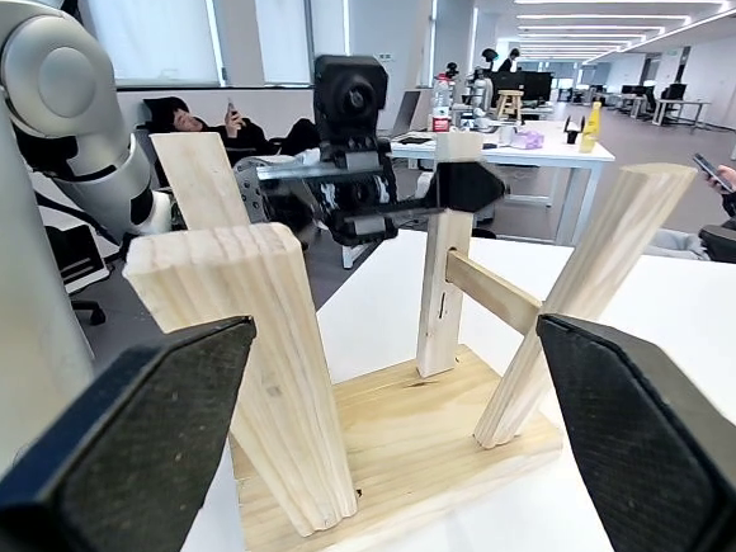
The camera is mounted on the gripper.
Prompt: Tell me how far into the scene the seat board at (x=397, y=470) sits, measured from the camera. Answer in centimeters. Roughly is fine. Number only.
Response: 27

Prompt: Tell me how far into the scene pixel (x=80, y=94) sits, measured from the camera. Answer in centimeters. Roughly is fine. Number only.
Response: 26

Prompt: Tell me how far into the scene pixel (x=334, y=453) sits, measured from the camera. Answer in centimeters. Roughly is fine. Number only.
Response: 20

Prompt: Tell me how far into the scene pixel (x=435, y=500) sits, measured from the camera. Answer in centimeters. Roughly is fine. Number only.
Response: 25

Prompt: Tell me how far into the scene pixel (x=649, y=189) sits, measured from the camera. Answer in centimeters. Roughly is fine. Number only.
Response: 17

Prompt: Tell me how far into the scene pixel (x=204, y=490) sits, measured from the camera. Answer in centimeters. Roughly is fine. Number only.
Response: 8

